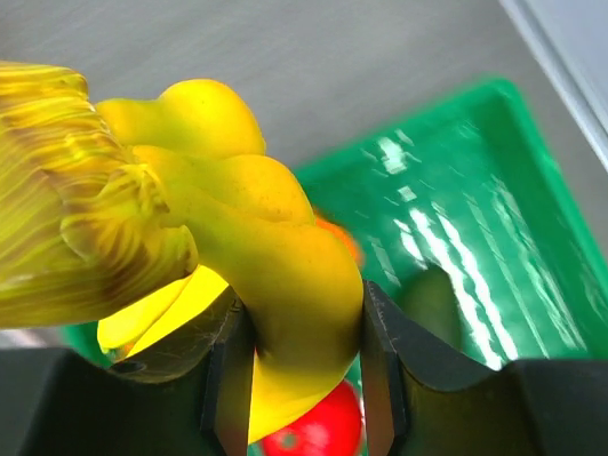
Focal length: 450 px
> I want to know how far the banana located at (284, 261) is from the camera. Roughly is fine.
109 millimetres
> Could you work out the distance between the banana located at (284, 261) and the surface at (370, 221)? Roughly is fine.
270 millimetres
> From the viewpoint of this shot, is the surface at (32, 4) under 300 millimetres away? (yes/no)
no
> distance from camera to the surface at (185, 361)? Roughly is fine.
79 millimetres
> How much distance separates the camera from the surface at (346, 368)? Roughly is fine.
131 millimetres
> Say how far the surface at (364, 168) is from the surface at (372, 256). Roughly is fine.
73 millimetres
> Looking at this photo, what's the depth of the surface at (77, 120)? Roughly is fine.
84 millimetres
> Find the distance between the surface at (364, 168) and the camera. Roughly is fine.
365 millimetres
